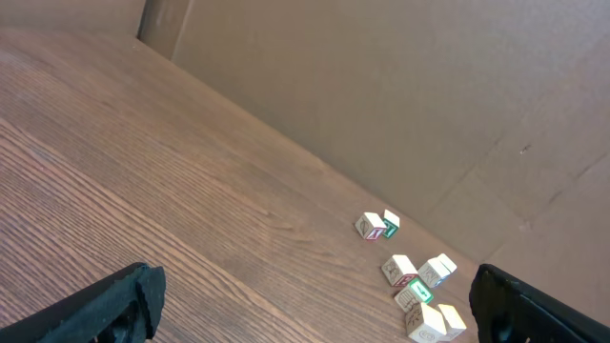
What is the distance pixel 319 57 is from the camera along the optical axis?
59.4 centimetres

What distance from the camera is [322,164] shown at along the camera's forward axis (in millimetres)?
628

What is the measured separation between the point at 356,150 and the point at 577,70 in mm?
370

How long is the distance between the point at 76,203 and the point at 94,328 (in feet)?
0.86

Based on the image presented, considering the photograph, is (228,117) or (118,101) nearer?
(118,101)

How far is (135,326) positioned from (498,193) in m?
0.63

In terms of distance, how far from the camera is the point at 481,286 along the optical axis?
0.09m

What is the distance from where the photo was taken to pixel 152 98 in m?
0.49

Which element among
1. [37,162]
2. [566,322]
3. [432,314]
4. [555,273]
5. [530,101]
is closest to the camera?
[566,322]

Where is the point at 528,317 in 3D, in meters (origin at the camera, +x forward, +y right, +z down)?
(0.069, 0.050, 0.033)

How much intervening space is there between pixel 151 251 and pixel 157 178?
0.10 meters

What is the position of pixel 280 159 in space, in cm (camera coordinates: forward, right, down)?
(55.0, -4.5, -2.2)

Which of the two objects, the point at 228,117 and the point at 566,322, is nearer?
the point at 566,322

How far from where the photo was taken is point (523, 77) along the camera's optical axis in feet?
1.64

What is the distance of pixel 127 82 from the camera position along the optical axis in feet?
1.61

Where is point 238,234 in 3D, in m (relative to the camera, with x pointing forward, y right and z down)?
(0.349, -0.076, 0.071)

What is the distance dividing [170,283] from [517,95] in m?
0.57

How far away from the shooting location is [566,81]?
48.3 cm

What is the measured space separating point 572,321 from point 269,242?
1.058ft

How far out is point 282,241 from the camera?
0.38 metres

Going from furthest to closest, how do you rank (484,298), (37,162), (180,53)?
(180,53) → (37,162) → (484,298)

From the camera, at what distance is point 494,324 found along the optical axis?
0.08m

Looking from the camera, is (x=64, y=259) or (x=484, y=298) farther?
(x=64, y=259)
